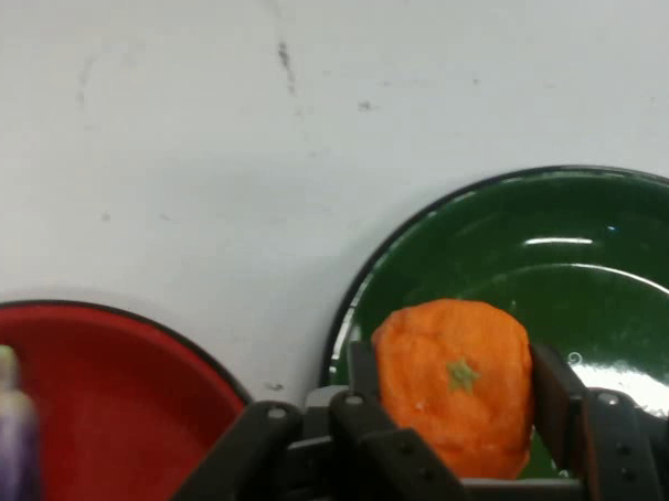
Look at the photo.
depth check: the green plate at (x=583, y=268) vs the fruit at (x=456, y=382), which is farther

green plate

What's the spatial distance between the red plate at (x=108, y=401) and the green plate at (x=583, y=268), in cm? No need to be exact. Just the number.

22

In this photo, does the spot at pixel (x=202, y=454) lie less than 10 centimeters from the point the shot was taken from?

No

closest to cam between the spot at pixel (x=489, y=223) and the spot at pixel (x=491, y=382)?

spot at pixel (x=491, y=382)

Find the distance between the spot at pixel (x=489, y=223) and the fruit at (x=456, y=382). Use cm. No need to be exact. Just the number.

15

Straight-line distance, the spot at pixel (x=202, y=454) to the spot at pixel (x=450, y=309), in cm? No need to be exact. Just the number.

15

